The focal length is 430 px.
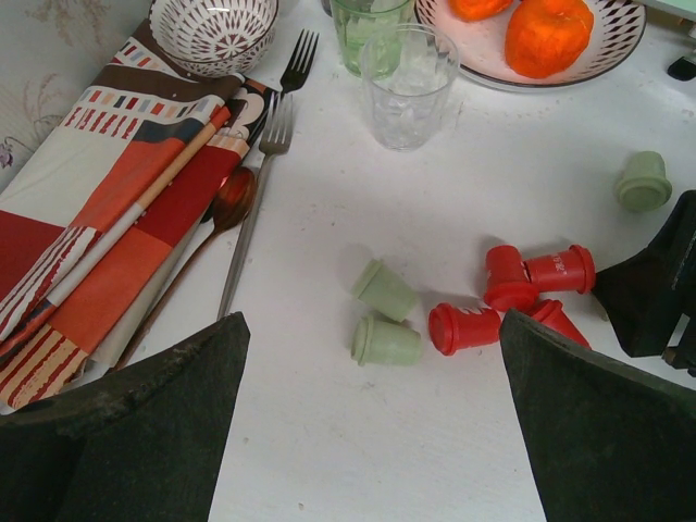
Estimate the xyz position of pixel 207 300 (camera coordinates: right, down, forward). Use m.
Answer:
(-0.109, 0.029, 0.326)

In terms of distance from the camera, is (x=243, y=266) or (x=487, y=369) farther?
(x=243, y=266)

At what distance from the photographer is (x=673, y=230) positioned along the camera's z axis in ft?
0.737

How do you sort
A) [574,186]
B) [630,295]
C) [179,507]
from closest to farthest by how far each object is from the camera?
1. [179,507]
2. [630,295]
3. [574,186]

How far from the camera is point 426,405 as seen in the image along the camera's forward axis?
11.57 inches

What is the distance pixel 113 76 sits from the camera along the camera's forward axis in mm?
397

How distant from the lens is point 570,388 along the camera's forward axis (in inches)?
3.72

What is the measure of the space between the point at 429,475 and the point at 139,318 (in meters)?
0.231

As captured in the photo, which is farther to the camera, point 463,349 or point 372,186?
point 372,186

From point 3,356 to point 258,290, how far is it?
172 millimetres

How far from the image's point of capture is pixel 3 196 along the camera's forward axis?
1.168ft

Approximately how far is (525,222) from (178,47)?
0.341 meters

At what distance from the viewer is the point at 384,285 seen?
295 mm

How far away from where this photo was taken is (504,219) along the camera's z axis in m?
0.344

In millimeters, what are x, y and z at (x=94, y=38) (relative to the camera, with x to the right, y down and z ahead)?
(-245, -215, 405)

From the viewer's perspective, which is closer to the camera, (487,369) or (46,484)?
(46,484)

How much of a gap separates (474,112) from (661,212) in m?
0.174

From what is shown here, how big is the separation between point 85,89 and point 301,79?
21.3cm

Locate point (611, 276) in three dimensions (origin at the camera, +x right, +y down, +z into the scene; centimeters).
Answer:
(17.7, 0.9, 28.5)

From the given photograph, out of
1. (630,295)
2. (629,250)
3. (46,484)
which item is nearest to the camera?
(46,484)

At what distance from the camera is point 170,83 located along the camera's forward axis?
1.270ft

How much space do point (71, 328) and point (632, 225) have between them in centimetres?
42.9

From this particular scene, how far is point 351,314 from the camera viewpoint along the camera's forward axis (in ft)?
1.047
